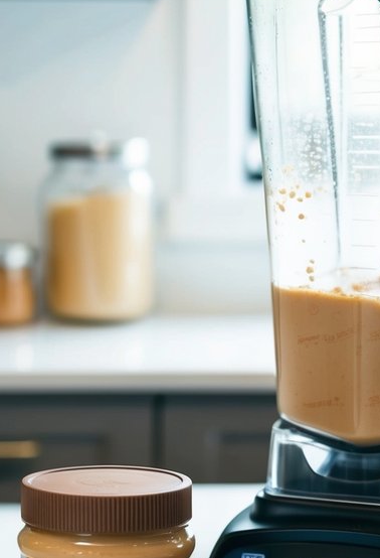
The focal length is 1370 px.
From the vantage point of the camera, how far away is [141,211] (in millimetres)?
2468

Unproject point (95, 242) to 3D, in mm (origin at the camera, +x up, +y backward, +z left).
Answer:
(65, -2431, 169)

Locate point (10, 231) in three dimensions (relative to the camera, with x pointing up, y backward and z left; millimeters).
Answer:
(93, -2681, 351)

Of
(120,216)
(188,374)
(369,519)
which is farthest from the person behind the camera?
(120,216)

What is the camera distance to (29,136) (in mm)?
2652

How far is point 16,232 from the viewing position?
268 centimetres

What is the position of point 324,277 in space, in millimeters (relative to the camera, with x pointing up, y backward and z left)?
(1, -857, -84)

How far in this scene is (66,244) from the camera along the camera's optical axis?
2.44 metres

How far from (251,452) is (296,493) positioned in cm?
125

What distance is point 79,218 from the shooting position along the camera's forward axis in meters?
2.43

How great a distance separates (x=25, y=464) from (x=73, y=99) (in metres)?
0.85

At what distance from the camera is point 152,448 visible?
2070 millimetres

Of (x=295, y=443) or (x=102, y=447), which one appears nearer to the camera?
(x=295, y=443)

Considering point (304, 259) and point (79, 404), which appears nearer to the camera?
point (304, 259)

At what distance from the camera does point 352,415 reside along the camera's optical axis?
0.83 meters

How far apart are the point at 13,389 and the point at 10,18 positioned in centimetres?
89

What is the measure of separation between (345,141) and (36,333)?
1573 mm

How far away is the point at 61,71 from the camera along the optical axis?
2638 millimetres

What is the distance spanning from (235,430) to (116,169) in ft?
1.99

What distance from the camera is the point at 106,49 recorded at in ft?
8.64

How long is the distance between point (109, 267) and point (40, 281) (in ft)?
1.00

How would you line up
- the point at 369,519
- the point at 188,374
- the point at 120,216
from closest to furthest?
the point at 369,519 < the point at 188,374 < the point at 120,216
